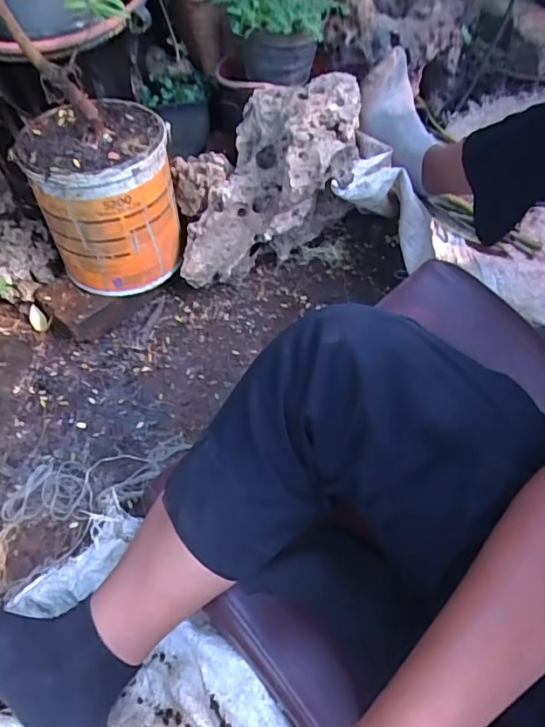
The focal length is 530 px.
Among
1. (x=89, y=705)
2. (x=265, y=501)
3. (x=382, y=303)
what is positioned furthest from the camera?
(x=382, y=303)

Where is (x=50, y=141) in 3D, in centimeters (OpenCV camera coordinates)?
(-27.8, -27.7, 66.6)

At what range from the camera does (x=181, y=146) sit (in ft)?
2.792

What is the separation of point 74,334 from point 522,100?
0.855 meters

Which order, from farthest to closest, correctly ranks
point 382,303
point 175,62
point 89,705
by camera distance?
point 175,62 > point 382,303 > point 89,705

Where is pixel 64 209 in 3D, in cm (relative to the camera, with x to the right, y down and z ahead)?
(-25.2, -18.6, 64.4)

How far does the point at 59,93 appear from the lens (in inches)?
23.19

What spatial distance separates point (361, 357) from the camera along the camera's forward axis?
403 mm

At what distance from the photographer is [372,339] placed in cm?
40.8

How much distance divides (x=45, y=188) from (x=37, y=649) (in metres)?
0.493

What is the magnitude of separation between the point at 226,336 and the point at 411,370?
389 millimetres

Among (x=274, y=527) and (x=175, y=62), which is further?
(x=175, y=62)

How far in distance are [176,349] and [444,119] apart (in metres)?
0.663

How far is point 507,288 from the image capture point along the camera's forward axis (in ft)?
2.435

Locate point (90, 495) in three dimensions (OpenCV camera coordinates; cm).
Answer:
(-21.8, 15.9, 63.9)

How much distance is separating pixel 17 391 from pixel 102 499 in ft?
0.630

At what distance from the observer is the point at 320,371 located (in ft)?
1.349

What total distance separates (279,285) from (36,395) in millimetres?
379

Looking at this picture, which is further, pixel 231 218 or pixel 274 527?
pixel 231 218

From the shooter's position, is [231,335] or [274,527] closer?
[274,527]

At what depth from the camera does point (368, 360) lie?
0.403 meters

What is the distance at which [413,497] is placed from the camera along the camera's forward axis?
399 mm

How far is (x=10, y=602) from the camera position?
580mm
